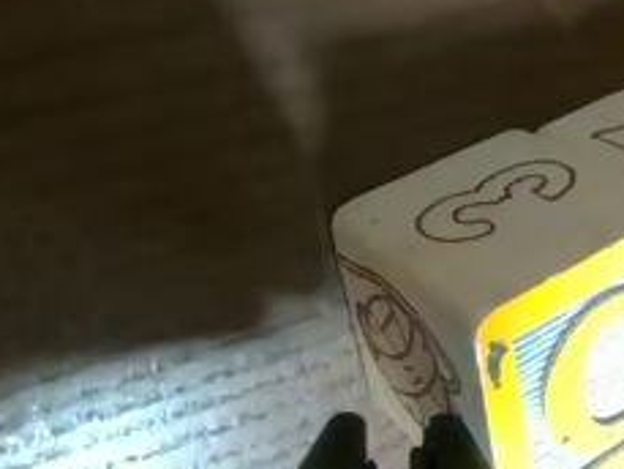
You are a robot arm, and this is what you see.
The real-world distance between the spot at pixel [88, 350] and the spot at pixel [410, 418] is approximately 1.4 inches.
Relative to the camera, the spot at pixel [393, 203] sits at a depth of 4.1 inches.
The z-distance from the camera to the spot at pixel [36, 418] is 3.9 inches.
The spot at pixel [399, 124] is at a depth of 4.2 inches.
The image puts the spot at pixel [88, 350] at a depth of 3.9 inches.
